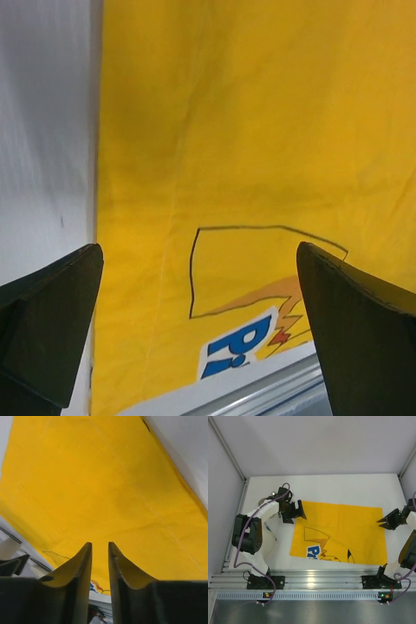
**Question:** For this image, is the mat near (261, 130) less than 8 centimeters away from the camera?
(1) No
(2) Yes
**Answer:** 1

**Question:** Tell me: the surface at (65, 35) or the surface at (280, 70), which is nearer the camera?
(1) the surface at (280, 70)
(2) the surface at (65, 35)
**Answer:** 2

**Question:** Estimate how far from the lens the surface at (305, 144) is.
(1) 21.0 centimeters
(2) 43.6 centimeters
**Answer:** 1

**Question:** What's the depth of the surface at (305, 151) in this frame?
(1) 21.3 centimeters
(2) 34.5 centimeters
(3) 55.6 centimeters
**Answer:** 1

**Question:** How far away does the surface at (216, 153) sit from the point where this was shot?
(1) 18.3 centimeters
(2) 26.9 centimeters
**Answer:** 1

